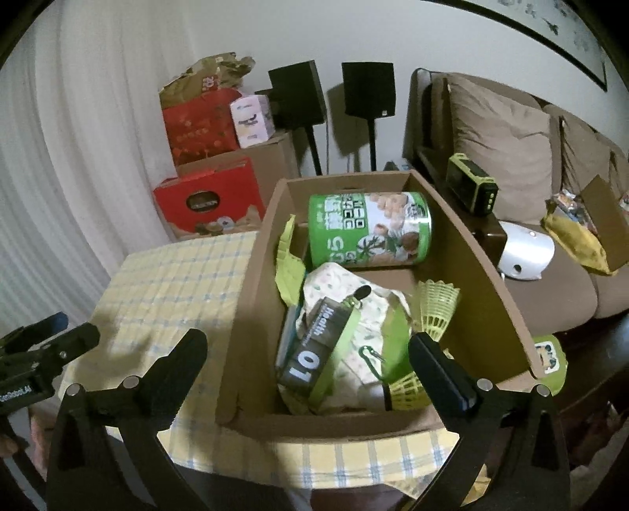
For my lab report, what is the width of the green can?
92 mm

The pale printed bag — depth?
272 mm

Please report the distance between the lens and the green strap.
211 mm

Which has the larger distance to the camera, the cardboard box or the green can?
the green can

